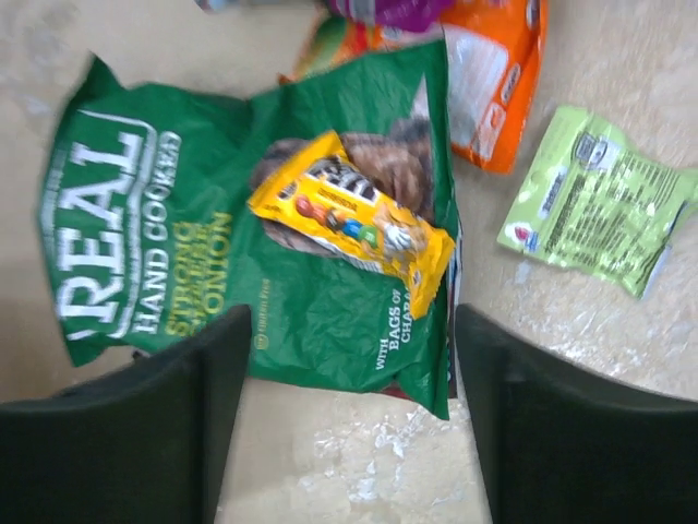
**What distance lies between the green bag at (164,273) and the tips of the gripper?**
14.9 cm

